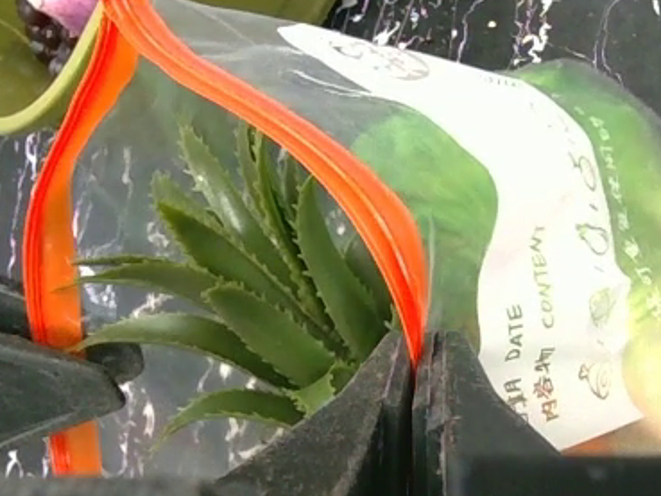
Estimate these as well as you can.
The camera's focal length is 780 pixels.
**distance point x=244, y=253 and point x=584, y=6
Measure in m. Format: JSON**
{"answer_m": 0.311}

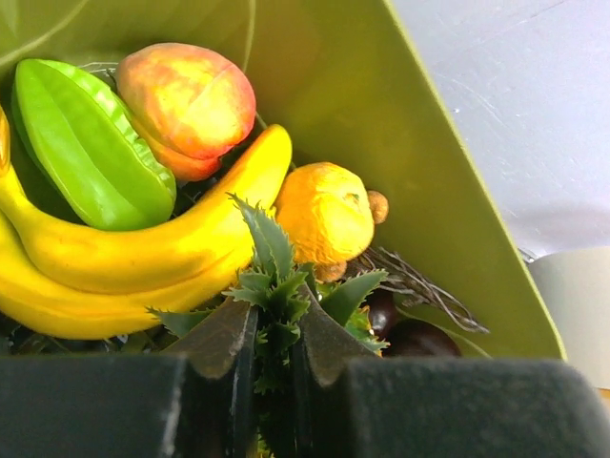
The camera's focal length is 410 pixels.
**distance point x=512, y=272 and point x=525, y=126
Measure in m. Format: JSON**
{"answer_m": 0.186}

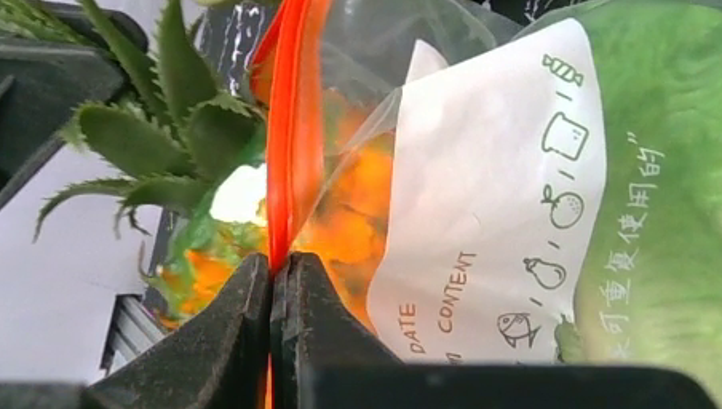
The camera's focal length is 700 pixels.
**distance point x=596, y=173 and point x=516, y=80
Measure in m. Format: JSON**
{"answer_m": 0.030}

